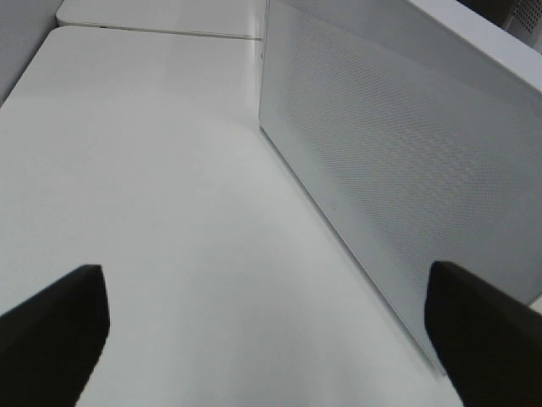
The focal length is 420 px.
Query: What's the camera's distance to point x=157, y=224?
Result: roughly 40.3cm
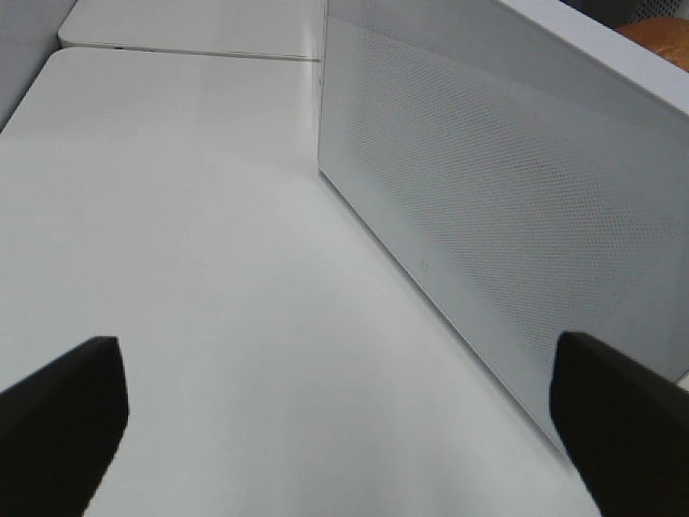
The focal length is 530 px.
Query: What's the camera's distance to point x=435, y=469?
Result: roughly 34.6cm
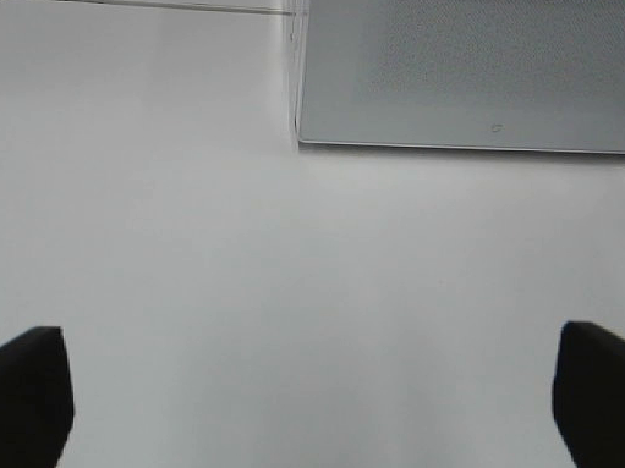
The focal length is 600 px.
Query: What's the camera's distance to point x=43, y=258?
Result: roughly 43.1cm
